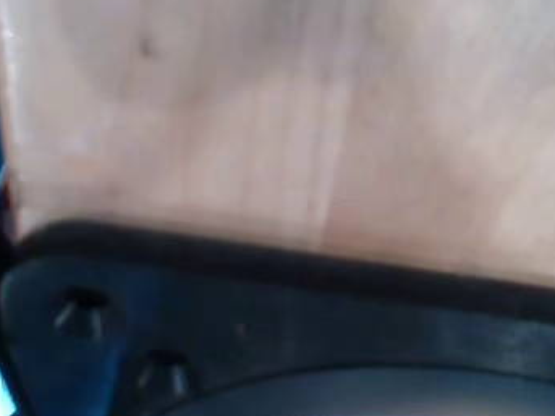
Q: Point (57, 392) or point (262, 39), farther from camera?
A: Point (57, 392).
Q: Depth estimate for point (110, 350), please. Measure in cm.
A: 14.3 centimetres.
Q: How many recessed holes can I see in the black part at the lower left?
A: Two holes
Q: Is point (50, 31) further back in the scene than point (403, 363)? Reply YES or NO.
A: NO.
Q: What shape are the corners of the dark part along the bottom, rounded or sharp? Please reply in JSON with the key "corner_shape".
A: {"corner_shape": "rounded"}
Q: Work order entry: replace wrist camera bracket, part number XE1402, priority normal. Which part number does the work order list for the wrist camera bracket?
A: The work order lists part number XE1402.
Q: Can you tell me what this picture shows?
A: It is a blurry close-up of a pale, pinkish-tan surface with faint streaks, with a dark plastic-looking part with recessed holes along the bottom.
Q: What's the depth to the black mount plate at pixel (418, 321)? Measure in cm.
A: 13.2 centimetres.
